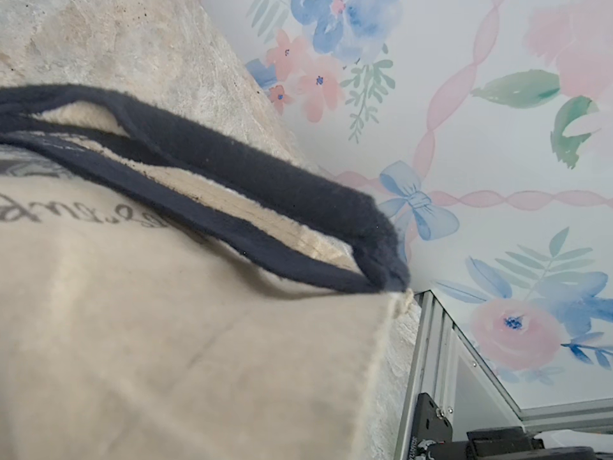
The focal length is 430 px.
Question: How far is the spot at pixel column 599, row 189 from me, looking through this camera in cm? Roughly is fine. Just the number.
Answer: 68

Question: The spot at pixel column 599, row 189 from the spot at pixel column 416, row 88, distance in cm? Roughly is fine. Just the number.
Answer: 26

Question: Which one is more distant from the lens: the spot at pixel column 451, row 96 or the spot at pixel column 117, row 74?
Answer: spot at pixel column 451, row 96

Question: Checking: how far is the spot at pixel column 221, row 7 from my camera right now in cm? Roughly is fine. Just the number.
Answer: 68

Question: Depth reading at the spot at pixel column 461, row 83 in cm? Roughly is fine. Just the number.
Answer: 66

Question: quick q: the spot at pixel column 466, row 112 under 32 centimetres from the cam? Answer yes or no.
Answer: No.

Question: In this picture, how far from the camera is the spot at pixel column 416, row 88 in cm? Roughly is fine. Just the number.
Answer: 67

